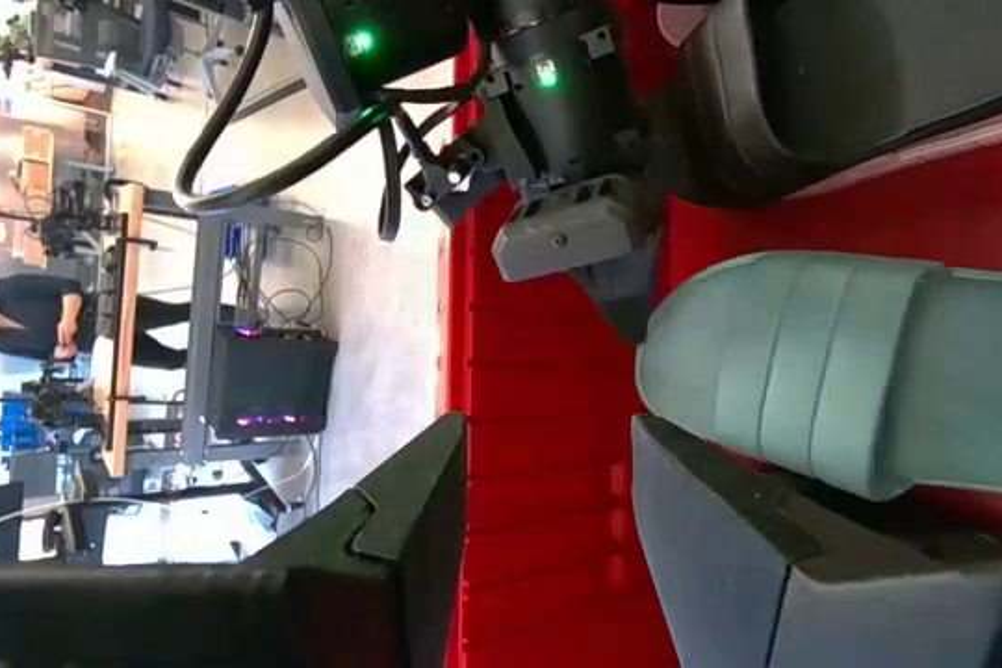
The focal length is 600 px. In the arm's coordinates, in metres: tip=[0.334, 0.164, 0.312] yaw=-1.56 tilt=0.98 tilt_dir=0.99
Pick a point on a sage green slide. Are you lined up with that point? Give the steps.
Sage green slide: at (897, 379)
Where the gripper would land if lowered straight down: (928, 428)
Gap right in the picture ≈ -0.006 m
Gap up in the picture ≈ 0.019 m
Picture right, in the arm's axes = (cos(yaw), sin(yaw)) = (cos(-1.56), sin(-1.56)) = (0.011, -1.000)
Picture up, in the arm's axes = (-sin(yaw), cos(yaw)) = (1.000, 0.011)
Move = gap right * picture right + gap up * picture up = -0.006 * (0.011, -1.000) + 0.019 * (1.000, 0.011) = (0.019, 0.006) m
Target = tip + move = (0.334, 0.164) + (0.019, 0.006) = (0.353, 0.170) m
Length of the move = sqrt(0.019^2 + 0.006^2) = 0.01992 m
Lined up (within 0.02 m)? 0.01992 < 0.02, so yes
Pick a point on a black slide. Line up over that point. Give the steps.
Black slide: at (819, 82)
Where the gripper would land if lowered straight down: (928, 428)
Gap right in the picture ≈ -0.037 m
Gap up in the picture ≈ 0.170 m
Picture right, in the arm's axes = (cos(yaw), sin(yaw)) = (cos(-1.56), sin(-1.56)) = (0.011, -1.000)
Picture up, in the arm's axes = (-sin(yaw), cos(yaw)) = (1.000, 0.011)
Move = gap right * picture right + gap up * picture up = -0.037 * (0.011, -1.000) + 0.170 * (1.000, 0.011) = (0.170, 0.039) m
Target = tip + move = (0.334, 0.164) + (0.170, 0.039) = (0.504, 0.203) m
Length of the move = sqrt(0.170^2 + 0.039^2) = 0.174 m
Lined up before the move (within 0.02 m)? 0.174 >= 0.02, so no
